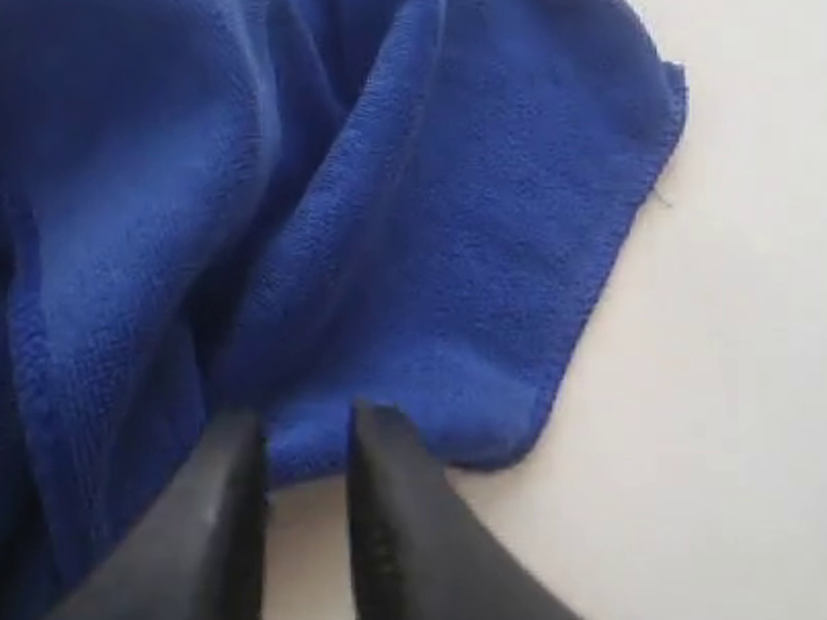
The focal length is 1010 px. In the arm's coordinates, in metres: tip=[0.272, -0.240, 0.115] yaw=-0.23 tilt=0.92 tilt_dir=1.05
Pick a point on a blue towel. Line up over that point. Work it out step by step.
Blue towel: pixel (93, 107)
Going straight down, the gripper lands at: (131, 596)
Offset right in the picture ≈ -0.023 m
Offset up in the picture ≈ 0.083 m
Picture right, in the arm's axes = (cos(yaw), sin(yaw)) = (cos(-0.23), sin(-0.23)) = (0.974, -0.228)
Picture up, in the arm's axes = (-sin(yaw), cos(yaw)) = (0.228, 0.974)
Move = offset right × picture right + offset up × picture up = -0.023 × (0.974, -0.228) + 0.083 × (0.228, 0.974) = (-0.003, 0.086) m
Goal = tip + move = (0.272, -0.240) + (-0.003, 0.086) = (0.269, -0.154) m
Distance to move = √((-0.003)² + 0.086²) = 0.086 m
Lined up to begin with (within 0.02 m)? 0.086 ≥ 0.02, so no
